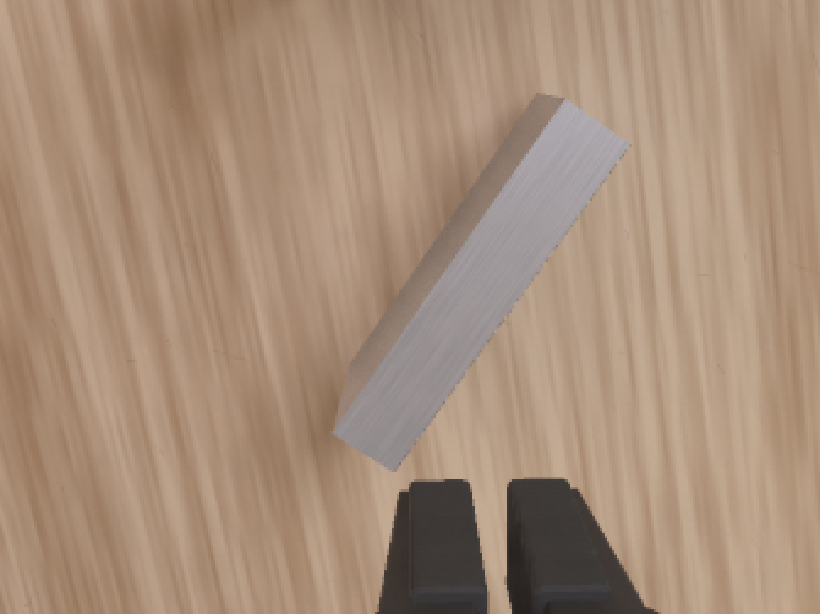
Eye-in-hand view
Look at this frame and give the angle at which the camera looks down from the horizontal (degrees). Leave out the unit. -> 76
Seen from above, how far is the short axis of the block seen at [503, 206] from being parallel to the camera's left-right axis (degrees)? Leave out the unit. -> 31
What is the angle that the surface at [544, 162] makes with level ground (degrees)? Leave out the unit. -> 1
